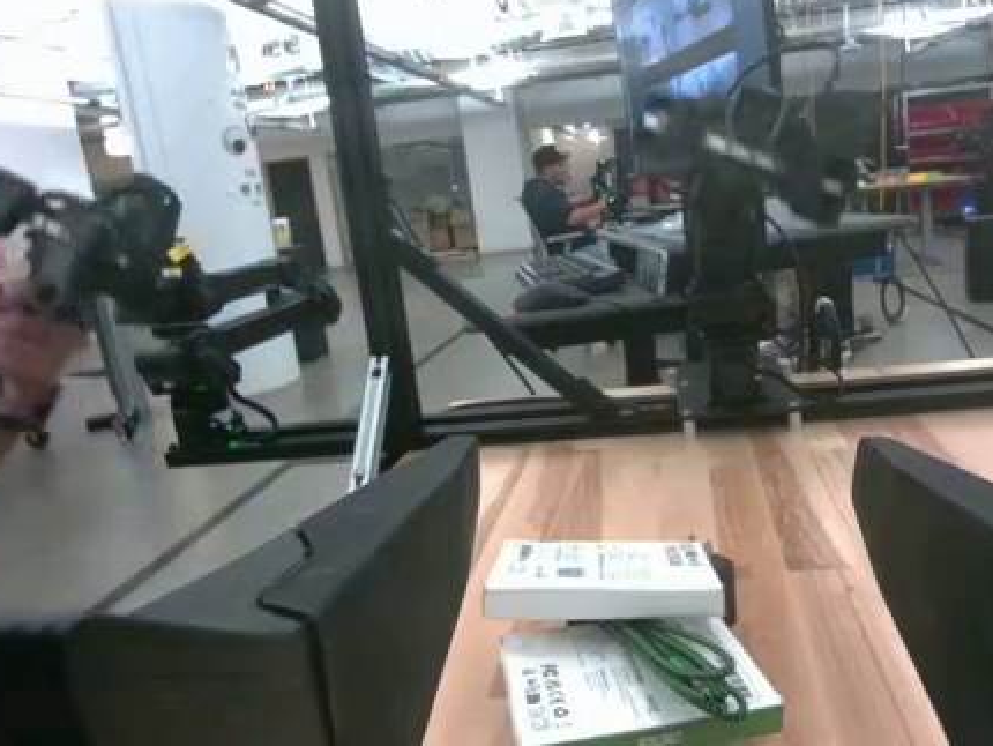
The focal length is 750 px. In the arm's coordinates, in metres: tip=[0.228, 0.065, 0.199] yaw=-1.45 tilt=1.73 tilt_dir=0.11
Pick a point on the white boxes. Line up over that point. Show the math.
White boxes: at (601, 587)
Where the gripper would land: below the image
Gap right in the image ≈ -0.019 m
Gap up in the image ≈ 0.223 m
Image right, in the arm's axes = (cos(yaw), sin(yaw)) = (cos(-1.45), sin(-1.45)) = (0.121, -0.993)
Image up, in the arm's axes = (-sin(yaw), cos(yaw)) = (0.993, 0.121)
Move = gap right × image right + gap up × image up = -0.019 × (0.121, -0.993) + 0.223 × (0.993, 0.121) = (0.219, 0.046) m
Target = tip + move = (0.228, 0.065) + (0.219, 0.046) = (0.447, 0.111) m
Length of the move = √(0.219² + 0.046²) = 0.224 m
Already lined up (within 0.02 m)? 0.224 ≥ 0.02, so no
